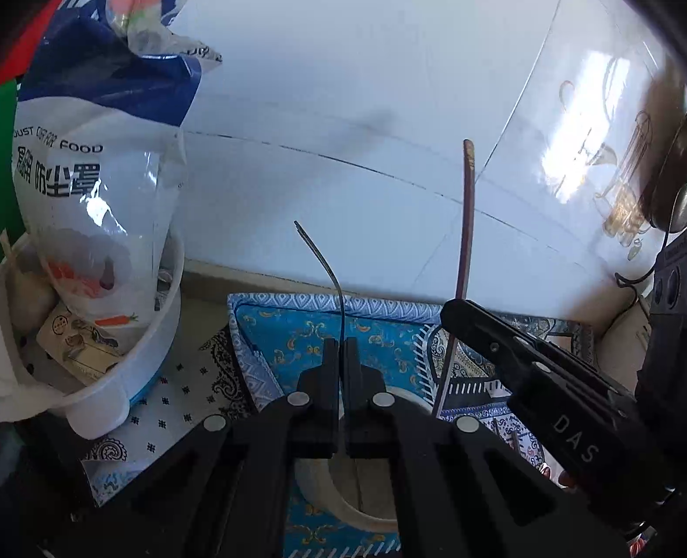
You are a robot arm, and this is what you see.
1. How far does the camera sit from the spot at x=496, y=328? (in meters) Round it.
0.11 m
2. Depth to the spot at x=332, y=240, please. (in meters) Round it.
0.23 m
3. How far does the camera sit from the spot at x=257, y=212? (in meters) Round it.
0.21 m
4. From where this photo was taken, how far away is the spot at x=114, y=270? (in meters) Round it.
0.09 m
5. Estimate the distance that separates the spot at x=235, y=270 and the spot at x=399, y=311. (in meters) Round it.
0.17 m
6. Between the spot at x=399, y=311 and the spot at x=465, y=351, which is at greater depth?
the spot at x=465, y=351
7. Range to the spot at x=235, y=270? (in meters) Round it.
0.25 m
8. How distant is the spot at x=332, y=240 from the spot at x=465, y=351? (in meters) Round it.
0.23 m
